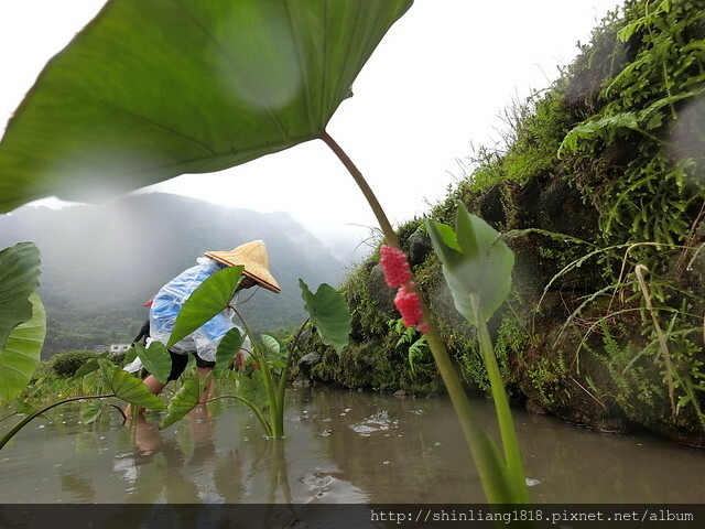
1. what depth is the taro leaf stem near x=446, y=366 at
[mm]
The camera is 557 mm from the taro leaf stem near x=446, y=366.
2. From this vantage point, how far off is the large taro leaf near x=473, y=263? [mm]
Close to 590 mm.
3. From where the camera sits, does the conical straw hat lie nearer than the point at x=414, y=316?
No
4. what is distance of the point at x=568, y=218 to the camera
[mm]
1486 mm or so.
